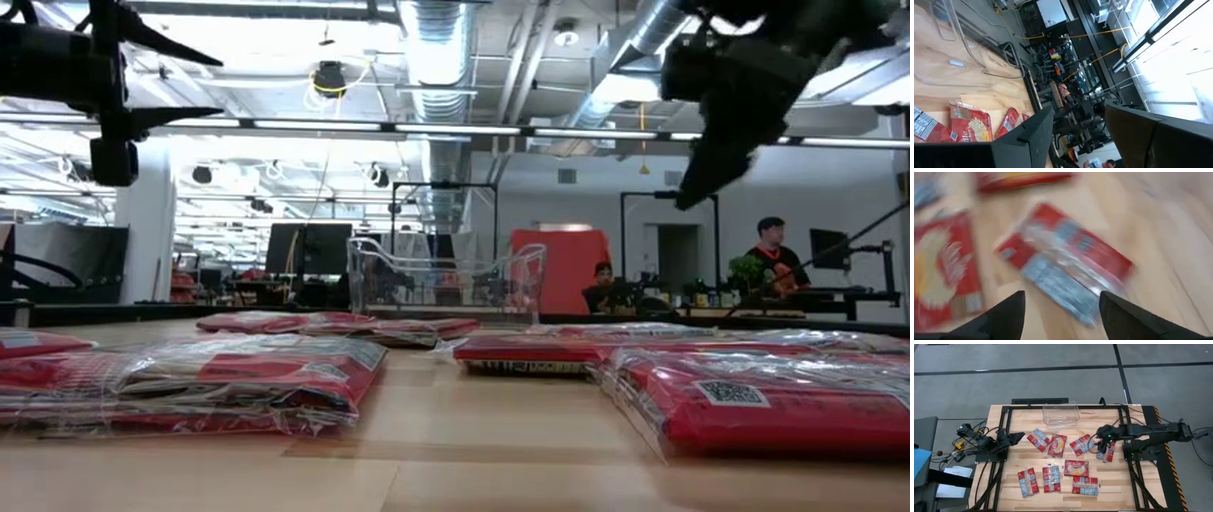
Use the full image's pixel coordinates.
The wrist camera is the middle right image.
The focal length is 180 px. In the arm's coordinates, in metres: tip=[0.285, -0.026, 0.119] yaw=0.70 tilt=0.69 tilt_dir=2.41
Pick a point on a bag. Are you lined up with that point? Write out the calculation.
Bag: at (1067, 267)
Spot straight below the gripper: (1065, 313)
Offset right in the image ≈ 0.005 m
Offset up in the image ≈ 0.059 m
Image right, in the arm's axes = (cos(yaw), sin(yaw)) = (cos(0.70), sin(0.70)) = (0.765, 0.644)
Image up, in the arm's axes = (-sin(yaw), cos(yaw)) = (-0.644, 0.765)
Move = offset right × image right + offset up × image up = 0.005 × (0.765, 0.644) + 0.059 × (-0.644, 0.765) = (-0.034, 0.048) m
New position = tip + move = (0.285, -0.026) + (-0.034, 0.048) = (0.251, 0.022) m
Distance to move = √((-0.034)² + 0.048²) = 0.059 m
Lined up (within 0.02 m)? 0.059 ≥ 0.02, so no
